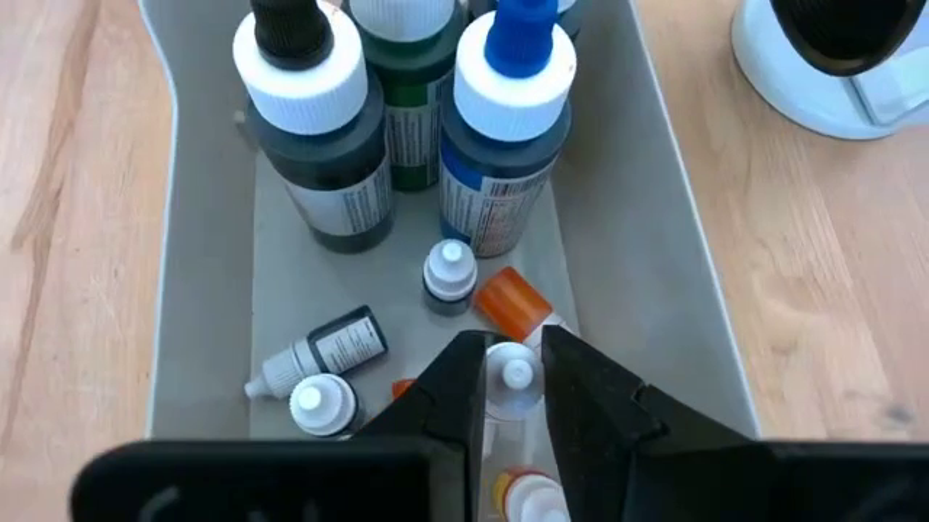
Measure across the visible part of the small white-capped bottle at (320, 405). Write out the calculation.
Actual size ≈ 1.8 cm
Opposite edges: (291, 410), (357, 401)
Size in the image = √((357 − 291)² + (410 − 401)²) = 67 px
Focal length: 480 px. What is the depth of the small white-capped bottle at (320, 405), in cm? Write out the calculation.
Distance from the camera = focal length × actual size ÷ size in the image = 480 × 1.8 ÷ 67 = 12.9 cm
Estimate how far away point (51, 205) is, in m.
0.185
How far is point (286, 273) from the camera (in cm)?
18.2
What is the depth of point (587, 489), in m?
0.076
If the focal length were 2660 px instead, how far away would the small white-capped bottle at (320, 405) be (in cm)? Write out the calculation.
Distance from the camera = focal length × actual size ÷ size in the image = 2660 × 1.8 ÷ 67 = 71.5 cm
